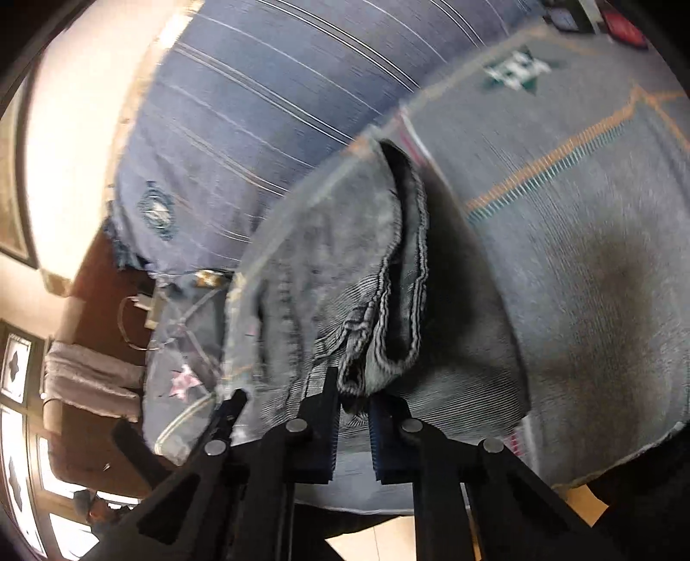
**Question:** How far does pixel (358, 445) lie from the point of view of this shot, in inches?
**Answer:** roughly 8.1 inches

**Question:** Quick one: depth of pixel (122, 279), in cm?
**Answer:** roughly 65.1 centimeters

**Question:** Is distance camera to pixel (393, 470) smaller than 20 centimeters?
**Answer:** yep

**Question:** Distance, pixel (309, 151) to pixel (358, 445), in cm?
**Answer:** roughly 46.1 centimeters

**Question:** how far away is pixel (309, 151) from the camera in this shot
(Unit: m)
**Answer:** roughly 0.425 meters

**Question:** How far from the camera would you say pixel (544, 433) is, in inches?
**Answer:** roughly 4.4 inches

